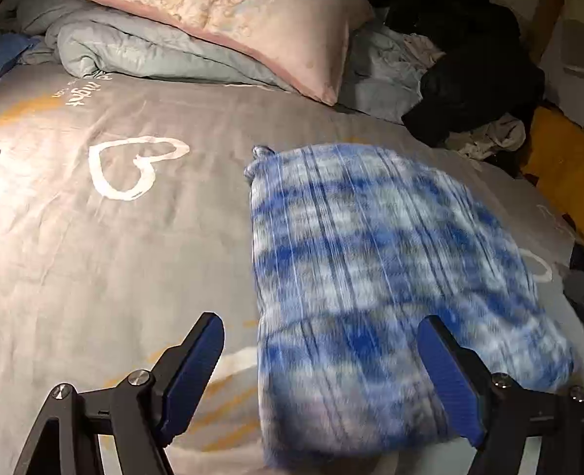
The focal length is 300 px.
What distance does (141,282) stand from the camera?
0.186 m

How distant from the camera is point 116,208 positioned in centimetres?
22.8

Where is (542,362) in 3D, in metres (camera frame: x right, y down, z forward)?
(0.134, 0.069, 0.109)

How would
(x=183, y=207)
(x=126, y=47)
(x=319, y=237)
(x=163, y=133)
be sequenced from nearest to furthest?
(x=319, y=237)
(x=183, y=207)
(x=163, y=133)
(x=126, y=47)

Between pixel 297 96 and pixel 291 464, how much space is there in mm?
563

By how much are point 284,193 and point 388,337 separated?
11.3 cm

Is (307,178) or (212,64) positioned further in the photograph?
(212,64)

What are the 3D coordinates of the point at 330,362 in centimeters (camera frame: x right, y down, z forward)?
(1.7, 5.7, 12.7)

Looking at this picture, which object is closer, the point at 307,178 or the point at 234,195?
the point at 307,178

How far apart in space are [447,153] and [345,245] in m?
0.520

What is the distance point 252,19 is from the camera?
44.1 cm

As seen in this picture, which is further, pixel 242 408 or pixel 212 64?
pixel 212 64

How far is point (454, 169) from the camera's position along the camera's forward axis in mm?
496

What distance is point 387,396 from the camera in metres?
0.113

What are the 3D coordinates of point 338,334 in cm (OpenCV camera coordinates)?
(2.1, 4.5, 13.4)

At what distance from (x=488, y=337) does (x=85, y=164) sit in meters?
0.382

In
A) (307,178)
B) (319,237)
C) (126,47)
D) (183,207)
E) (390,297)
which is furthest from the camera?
(126,47)

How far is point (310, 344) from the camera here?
134 mm

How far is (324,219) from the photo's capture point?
0.176 metres

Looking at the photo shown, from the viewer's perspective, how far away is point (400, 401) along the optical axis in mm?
111

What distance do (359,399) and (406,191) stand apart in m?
0.132

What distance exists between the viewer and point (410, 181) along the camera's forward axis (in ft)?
0.628

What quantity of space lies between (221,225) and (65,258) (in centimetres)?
13.5
